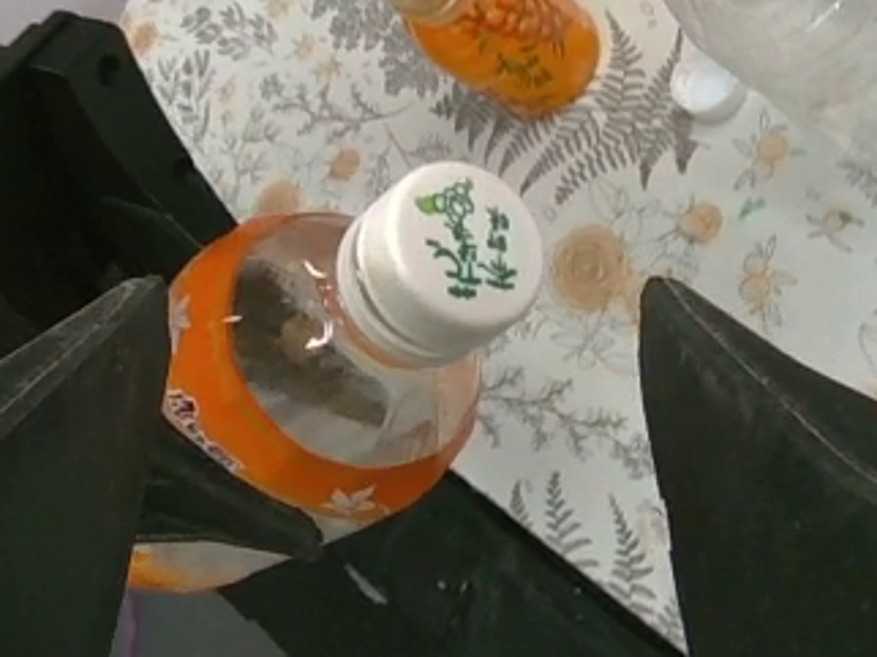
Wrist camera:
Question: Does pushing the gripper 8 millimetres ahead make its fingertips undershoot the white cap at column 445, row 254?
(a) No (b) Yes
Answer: (b) Yes

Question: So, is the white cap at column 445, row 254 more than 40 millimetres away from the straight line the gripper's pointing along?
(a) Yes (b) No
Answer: (b) No

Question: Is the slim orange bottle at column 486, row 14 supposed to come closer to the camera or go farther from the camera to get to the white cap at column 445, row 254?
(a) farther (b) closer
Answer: (b) closer

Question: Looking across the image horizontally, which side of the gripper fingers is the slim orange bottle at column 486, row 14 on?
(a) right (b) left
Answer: (a) right

